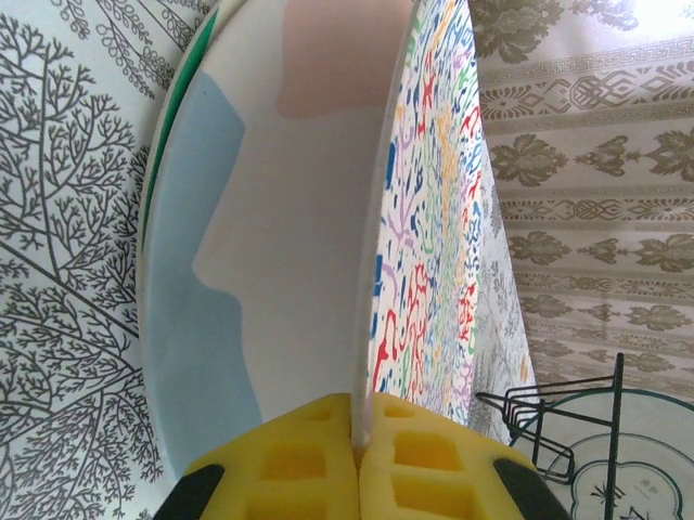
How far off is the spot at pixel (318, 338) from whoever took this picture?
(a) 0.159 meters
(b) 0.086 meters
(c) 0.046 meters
a
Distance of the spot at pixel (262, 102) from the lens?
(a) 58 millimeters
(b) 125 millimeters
b
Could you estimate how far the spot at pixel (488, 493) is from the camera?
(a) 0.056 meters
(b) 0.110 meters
a
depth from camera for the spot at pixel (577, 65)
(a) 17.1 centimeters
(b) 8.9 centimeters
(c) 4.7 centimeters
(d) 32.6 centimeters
d
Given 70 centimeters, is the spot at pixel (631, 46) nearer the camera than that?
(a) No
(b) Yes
b
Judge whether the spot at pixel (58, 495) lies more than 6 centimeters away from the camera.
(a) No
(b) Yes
b
